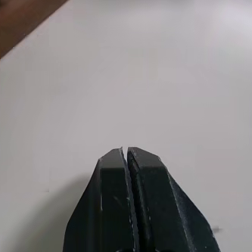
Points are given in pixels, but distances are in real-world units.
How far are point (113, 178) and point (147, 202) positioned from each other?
0.45 inches

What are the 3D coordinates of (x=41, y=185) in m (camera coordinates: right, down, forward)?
(-0.030, 0.021, 0.103)

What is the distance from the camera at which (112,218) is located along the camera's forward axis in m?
0.063

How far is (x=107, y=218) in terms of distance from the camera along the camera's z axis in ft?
0.206

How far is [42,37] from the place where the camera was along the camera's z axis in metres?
0.170

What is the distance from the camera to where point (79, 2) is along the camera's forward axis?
0.674 feet

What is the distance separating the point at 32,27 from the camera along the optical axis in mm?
169

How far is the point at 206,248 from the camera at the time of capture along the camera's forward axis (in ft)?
0.203

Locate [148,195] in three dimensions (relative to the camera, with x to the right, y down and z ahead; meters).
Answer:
(0.005, 0.016, 0.069)

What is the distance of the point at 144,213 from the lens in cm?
6.5

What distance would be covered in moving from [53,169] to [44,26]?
0.349ft

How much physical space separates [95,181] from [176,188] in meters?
0.020

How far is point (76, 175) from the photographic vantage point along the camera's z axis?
0.108 meters

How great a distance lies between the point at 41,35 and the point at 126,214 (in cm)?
13.8

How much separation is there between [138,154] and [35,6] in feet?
0.401

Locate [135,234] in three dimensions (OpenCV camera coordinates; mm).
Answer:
(2, 22, 61)

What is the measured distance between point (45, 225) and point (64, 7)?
0.502 ft

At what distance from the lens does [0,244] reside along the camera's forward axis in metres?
0.087
